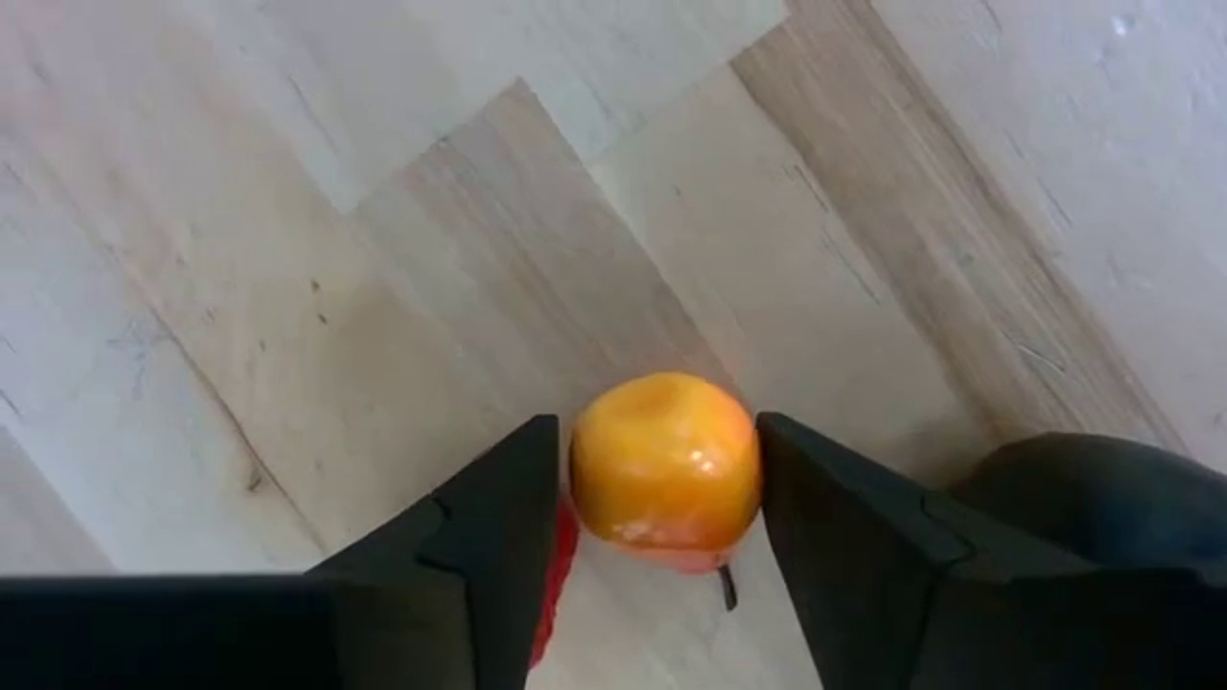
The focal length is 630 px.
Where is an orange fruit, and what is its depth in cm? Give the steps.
Pixel: (664, 462)
Endpoints: (570, 471), (760, 471)
Span in the image = 760 − 570 = 190 px
True span ≈ 3.0 cm
Depth = focal length × true span ÷ span in the image = 630 × 3.0 ÷ 190 = 9.9 cm
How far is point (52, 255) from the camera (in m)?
0.13
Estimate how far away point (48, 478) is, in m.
0.13
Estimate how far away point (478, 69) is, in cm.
11.1
